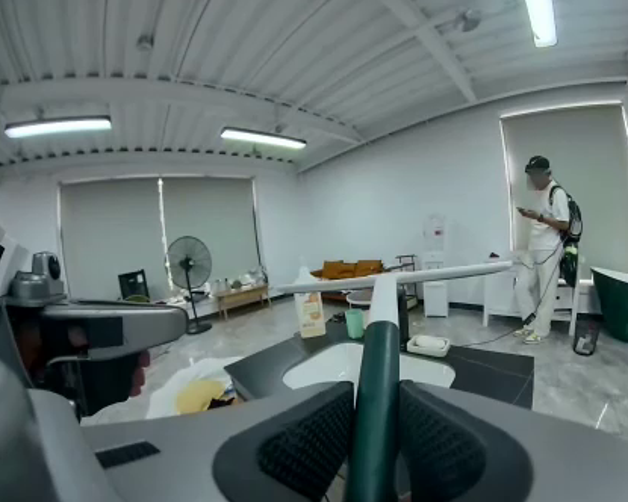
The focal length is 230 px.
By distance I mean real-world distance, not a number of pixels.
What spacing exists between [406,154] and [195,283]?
4.083 meters

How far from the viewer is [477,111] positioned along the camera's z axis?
7.956 ft

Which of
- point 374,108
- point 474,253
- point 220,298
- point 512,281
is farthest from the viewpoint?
point 220,298

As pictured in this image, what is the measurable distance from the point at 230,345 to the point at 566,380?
3665 millimetres

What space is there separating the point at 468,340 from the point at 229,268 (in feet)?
14.090

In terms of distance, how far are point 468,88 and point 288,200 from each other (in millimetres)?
4094

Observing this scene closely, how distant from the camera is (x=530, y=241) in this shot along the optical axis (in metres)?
1.567

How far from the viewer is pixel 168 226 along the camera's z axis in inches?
159.81

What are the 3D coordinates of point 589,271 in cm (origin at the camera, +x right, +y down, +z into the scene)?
(315.2, 16.1, 146.0)

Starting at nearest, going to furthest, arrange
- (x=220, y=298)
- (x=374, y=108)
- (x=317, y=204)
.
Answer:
(x=374, y=108), (x=220, y=298), (x=317, y=204)

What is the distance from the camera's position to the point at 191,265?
3880mm

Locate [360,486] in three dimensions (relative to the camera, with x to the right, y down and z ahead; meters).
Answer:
(0.012, 0.095, 0.065)

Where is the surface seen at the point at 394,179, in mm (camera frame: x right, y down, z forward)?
(1282, -1222, 3587)

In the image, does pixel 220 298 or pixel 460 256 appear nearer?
pixel 460 256

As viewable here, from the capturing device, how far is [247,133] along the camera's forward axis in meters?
2.952

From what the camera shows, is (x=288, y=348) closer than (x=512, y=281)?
Yes

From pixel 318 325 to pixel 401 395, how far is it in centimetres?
82.5

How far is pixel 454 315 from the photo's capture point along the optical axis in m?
2.625

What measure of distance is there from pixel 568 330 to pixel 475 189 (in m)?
2.148

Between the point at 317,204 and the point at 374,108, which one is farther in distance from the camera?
the point at 317,204

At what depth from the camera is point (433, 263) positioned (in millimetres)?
2733

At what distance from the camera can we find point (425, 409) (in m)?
0.070

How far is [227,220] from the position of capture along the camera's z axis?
15.304 ft
